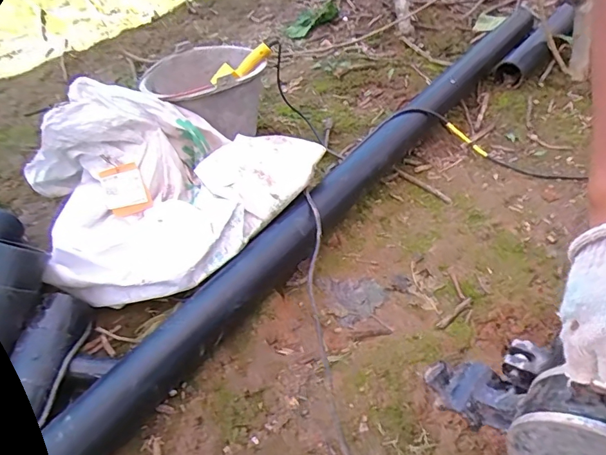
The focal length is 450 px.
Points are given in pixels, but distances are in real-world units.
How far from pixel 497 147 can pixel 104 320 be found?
3.409ft

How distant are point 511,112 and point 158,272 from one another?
1119 mm

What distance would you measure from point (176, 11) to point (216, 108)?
1.005m

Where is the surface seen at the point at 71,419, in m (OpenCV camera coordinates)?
(-0.317, 0.263, 0.619)

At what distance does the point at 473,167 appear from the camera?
115.4 centimetres

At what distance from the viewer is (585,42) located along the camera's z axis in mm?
1424

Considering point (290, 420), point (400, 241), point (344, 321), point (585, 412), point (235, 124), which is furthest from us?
point (235, 124)

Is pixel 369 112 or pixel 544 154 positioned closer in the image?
pixel 544 154

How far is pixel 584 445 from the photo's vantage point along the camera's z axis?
31.7cm

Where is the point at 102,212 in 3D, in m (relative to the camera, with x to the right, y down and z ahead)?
(-0.394, -0.030, 0.887)

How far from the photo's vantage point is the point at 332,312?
0.862m

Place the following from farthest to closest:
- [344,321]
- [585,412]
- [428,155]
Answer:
[428,155], [344,321], [585,412]

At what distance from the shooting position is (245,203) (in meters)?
0.858

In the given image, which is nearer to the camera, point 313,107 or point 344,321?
point 344,321

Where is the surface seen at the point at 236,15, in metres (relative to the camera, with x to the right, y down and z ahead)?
(-0.282, -0.893, 1.900)

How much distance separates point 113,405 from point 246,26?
5.265ft

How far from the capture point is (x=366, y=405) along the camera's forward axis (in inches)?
28.28

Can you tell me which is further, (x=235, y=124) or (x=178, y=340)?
(x=235, y=124)

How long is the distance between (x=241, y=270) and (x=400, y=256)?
1.114 feet

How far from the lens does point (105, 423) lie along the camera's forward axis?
0.637 m

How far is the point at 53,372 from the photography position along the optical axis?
68.8cm

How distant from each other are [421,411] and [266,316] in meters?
0.305

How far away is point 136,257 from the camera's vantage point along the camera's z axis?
0.774m
